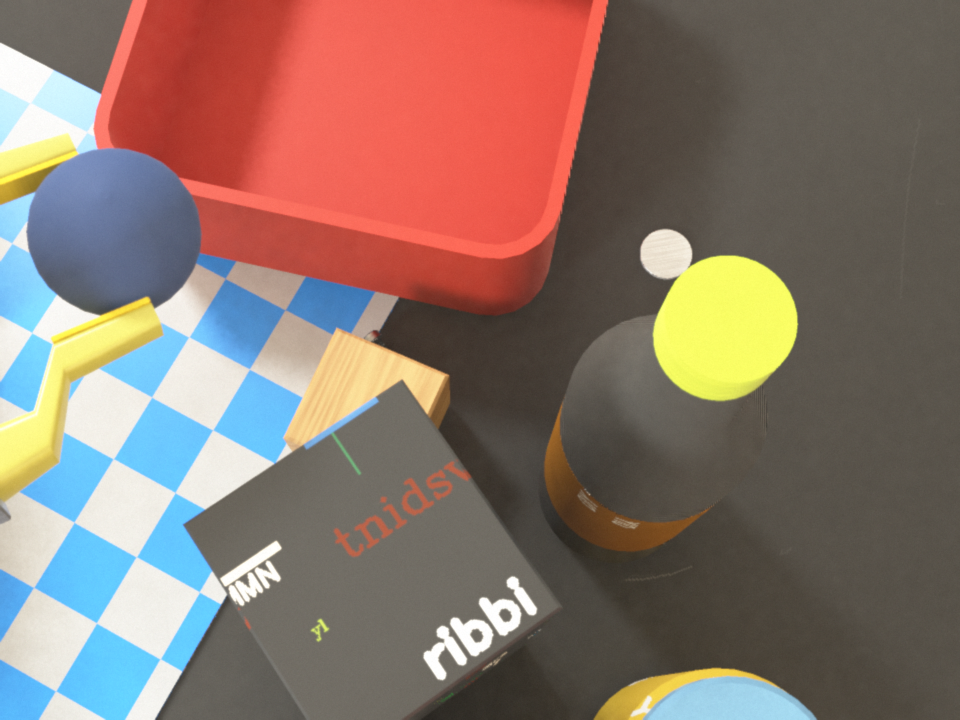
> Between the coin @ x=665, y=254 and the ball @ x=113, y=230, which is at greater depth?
coin
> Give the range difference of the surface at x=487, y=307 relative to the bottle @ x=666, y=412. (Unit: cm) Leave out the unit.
19.4
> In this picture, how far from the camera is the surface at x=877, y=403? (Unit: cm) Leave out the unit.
52.0
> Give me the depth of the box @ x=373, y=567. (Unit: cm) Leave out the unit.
30.9
